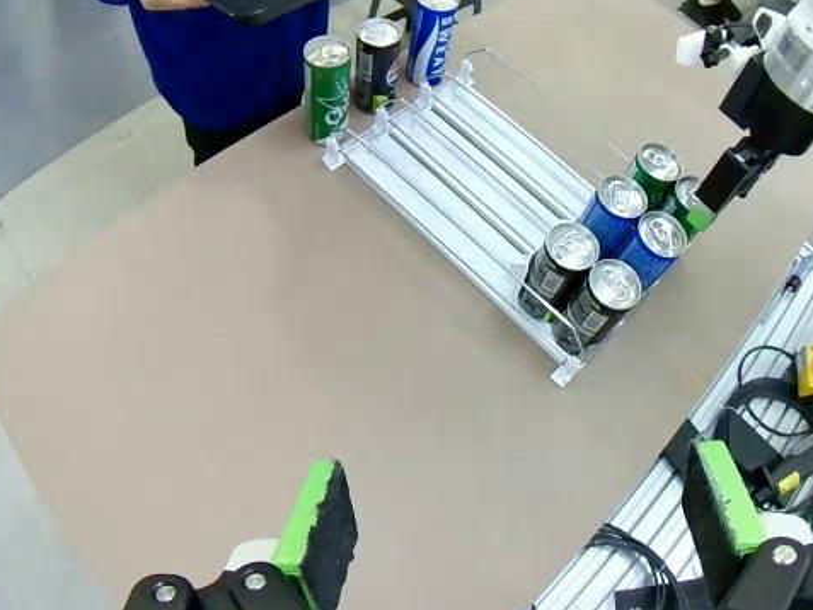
Q1. Any idea how wide the green can at [326, 51] is? (in millimeters)
A1. ~50 mm

Q2. Please compare the tray at [462, 166] and the green can at [326, 51] and say which is nearer to the camera.
A2. the green can

